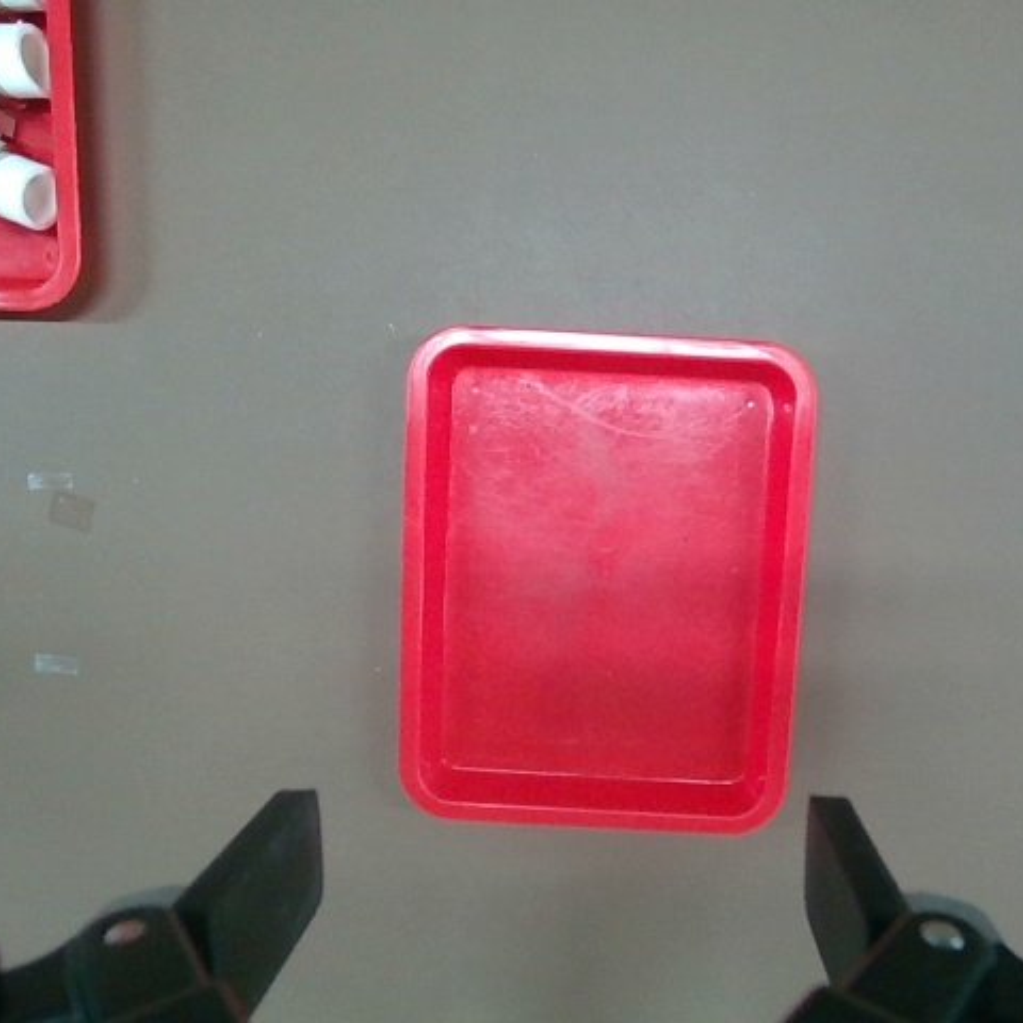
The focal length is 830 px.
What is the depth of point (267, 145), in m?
0.546
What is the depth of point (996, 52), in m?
0.535
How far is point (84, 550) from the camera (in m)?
0.578
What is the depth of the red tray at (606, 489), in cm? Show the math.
Physical size ≈ 32.7 cm
Opposite edges: (589, 823), (614, 337)
Apparent size = sqrt((614 - 589)^2 + (823 - 337)^2) = 487 px
Depth = focal length * physical size / apparent size = 830 * 32.7 / 487 = 55.7 cm
